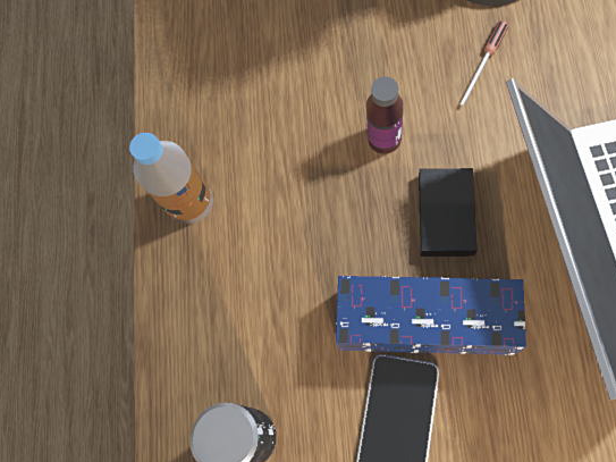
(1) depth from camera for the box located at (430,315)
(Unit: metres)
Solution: 0.708 meters
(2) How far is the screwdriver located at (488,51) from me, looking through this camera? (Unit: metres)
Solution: 0.857 meters
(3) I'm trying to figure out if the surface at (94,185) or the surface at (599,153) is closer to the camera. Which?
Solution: the surface at (599,153)
